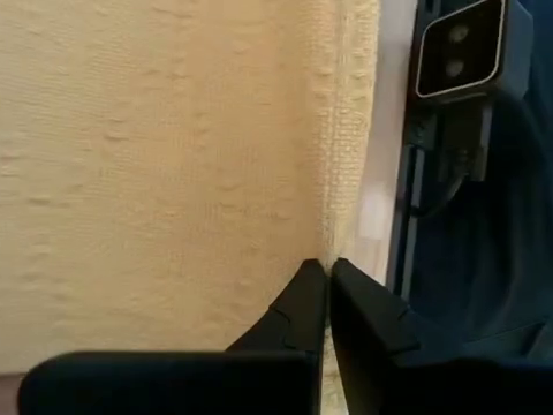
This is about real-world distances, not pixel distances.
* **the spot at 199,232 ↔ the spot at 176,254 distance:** 1 centimeter.
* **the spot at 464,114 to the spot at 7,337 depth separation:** 7 centimeters.
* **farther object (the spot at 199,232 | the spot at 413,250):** The spot at 413,250.
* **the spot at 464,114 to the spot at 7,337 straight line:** 21 centimeters.
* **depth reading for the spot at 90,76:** 13 centimeters.
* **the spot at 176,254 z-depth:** 14 centimeters.
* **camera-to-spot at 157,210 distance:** 13 centimeters.
